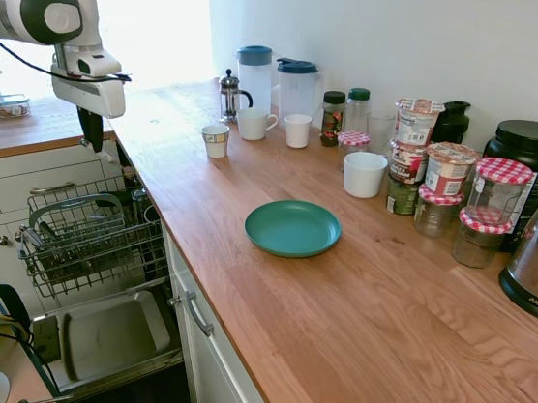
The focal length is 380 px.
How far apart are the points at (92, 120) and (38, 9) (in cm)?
23.3
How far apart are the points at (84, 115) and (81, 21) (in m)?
0.195
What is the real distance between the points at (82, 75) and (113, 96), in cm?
6.7
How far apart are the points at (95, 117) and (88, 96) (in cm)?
5.1
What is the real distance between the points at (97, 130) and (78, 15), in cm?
22.9
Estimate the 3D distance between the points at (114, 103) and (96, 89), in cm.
4.5
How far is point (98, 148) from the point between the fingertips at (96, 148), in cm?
1.2
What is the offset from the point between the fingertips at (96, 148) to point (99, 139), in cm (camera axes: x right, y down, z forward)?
1.5, -1.6, -1.9
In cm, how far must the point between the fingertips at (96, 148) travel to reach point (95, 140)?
3.0
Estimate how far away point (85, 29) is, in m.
0.685
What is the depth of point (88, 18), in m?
0.681
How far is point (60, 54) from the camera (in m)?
0.698
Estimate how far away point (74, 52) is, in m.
0.690
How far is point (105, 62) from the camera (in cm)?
69.9
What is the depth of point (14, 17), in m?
0.585
